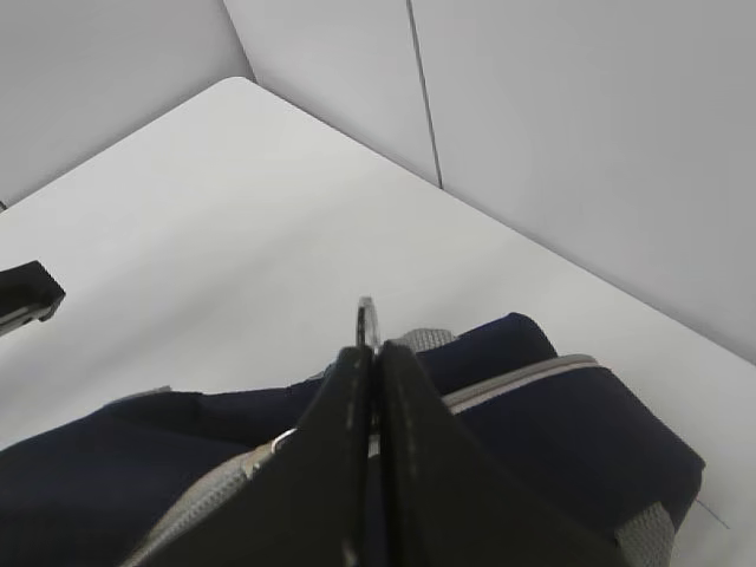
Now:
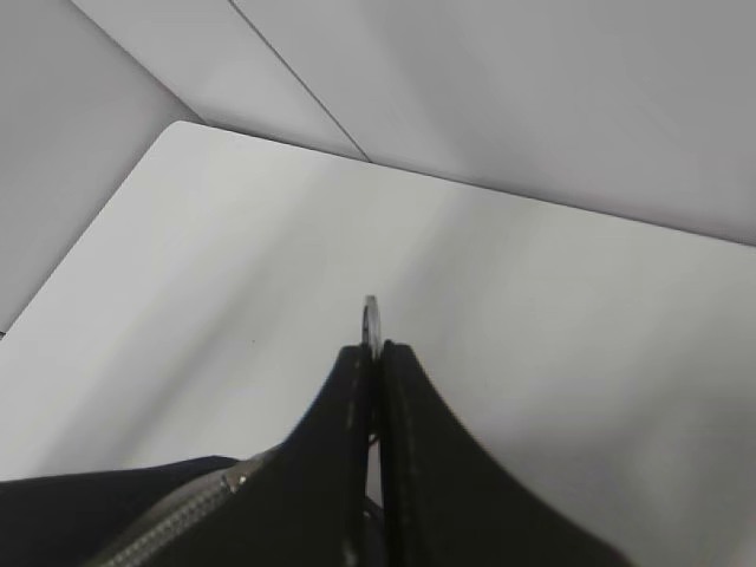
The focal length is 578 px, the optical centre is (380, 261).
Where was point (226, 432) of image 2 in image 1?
[267, 364]
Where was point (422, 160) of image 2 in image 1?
[492, 204]
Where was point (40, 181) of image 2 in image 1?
[96, 81]
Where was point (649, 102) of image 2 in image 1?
[720, 236]
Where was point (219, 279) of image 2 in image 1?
[271, 234]
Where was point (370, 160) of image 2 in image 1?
[442, 186]
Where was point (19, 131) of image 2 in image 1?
[99, 30]
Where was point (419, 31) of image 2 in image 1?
[575, 125]
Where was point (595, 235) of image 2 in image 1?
[623, 308]
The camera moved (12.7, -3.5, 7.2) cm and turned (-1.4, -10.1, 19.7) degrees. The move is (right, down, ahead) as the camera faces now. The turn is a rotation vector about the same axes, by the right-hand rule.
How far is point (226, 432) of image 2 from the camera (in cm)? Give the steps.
In image 1: (267, 364)
Lens distortion: small
Corrected for the turn = (267, 364) rotated by (1.4, 10.1, -19.7) degrees = (407, 363)
Parallax in x = 407 − 226 = 181 px
Pixels from centre = 407 − 380 = 27 px
Depth = (focal length × move right − pixels from centre × move ahead) ÷ parallax = (578 × 12.7 − 27 × 7.2) ÷ 181 = (7340.6 − 194.4) ÷ 181 = 7146.2 ÷ 181 = 39.5 cm
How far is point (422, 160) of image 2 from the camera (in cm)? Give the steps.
In image 1: (492, 204)
Lens distortion: small
Corrected for the turn = (492, 204) rotated by (1.4, 10.1, -19.7) degrees = (571, 133)
Parallax in x = 571 − 422 = 149 px
Pixels from centre = 571 − 380 = 191 px
Depth = (focal length × move right − pixels from centre × move ahead) ÷ parallax = (578 × 12.7 − 191 × 7.2) ÷ 149 = (7340.6 − 1375.2) ÷ 149 = 5965.4 ÷ 149 = 40.0 cm
